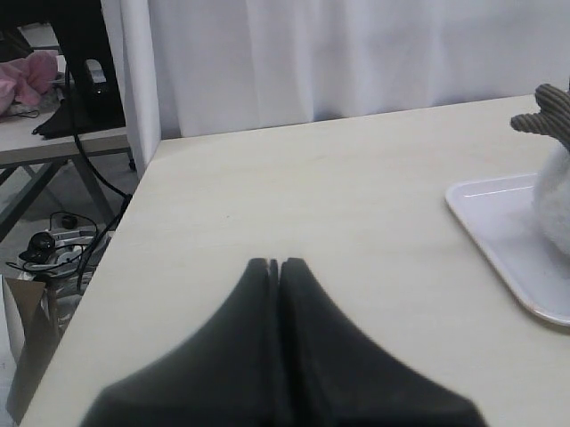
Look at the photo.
1. What's the camera depth reading for the spot at pixel [398, 166]? In inches, please.
21.7 inches.
2. Do you think the spot at pixel [500, 366] or the spot at pixel [463, 67] is closer to the camera?
The spot at pixel [500, 366].
3. Which one's nearer, the spot at pixel [418, 142] or the spot at pixel [77, 351]?
The spot at pixel [77, 351].
